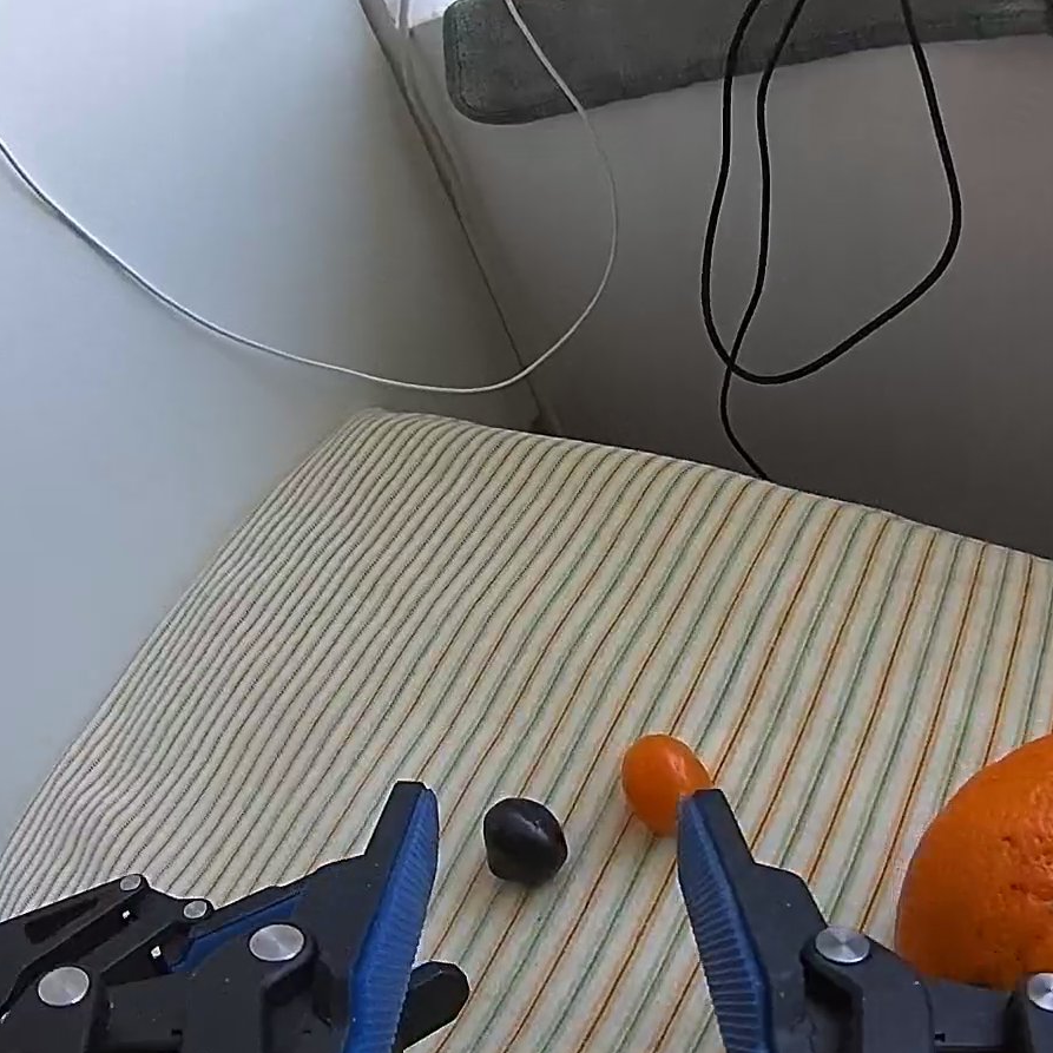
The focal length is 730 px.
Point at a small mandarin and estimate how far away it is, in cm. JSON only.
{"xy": [663, 781], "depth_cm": 19.2}
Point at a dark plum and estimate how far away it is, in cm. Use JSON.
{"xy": [524, 840], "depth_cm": 19.6}
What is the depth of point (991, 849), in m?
0.103
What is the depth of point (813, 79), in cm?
23.4
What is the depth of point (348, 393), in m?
0.407
